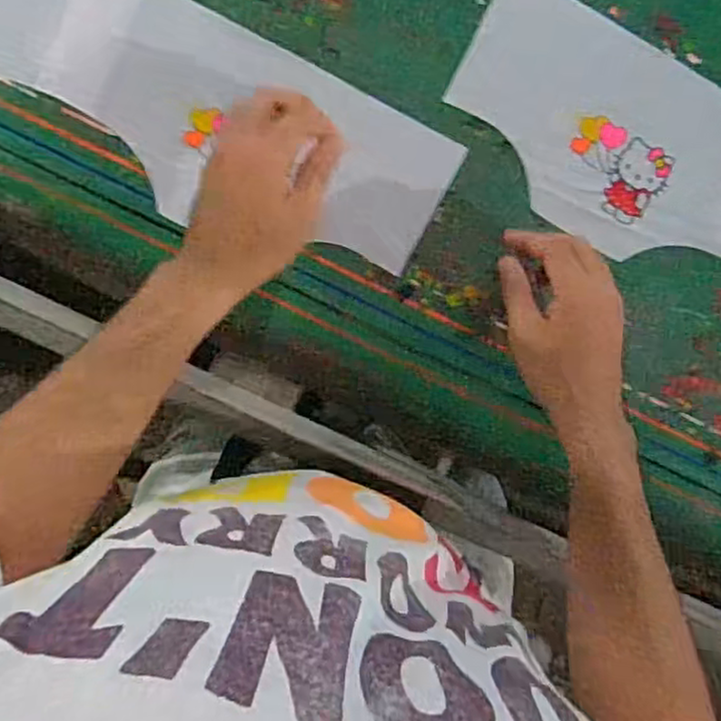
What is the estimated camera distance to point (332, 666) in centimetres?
31.7

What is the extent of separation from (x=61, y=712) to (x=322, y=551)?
7.07 inches

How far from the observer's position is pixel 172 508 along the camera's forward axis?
0.428 meters

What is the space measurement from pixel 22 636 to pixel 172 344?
0.726ft

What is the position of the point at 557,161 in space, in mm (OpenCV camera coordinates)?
(158, -160, 536)

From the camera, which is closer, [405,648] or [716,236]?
[405,648]

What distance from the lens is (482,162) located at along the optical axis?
20.96 inches

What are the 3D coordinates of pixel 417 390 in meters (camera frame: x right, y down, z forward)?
(0.048, 0.024, 0.580)

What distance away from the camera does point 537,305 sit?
473 millimetres

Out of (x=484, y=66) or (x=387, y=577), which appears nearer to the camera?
(x=387, y=577)

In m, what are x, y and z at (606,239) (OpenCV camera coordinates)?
(0.201, -0.099, 0.546)

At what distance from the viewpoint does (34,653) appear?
0.875ft

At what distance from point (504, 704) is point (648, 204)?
1.269 feet

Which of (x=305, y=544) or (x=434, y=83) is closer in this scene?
(x=305, y=544)

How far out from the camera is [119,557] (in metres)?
0.351

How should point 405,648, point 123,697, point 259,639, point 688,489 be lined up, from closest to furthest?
point 123,697 → point 259,639 → point 405,648 → point 688,489

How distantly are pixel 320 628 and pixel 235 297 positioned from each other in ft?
0.745

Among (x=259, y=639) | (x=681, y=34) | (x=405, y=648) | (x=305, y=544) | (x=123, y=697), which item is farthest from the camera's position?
(x=681, y=34)

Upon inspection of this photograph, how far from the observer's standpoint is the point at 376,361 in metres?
0.577

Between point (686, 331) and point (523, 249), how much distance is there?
0.588 ft

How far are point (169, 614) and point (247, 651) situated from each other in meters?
0.038

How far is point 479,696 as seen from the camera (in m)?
0.333

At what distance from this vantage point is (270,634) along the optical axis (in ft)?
1.044
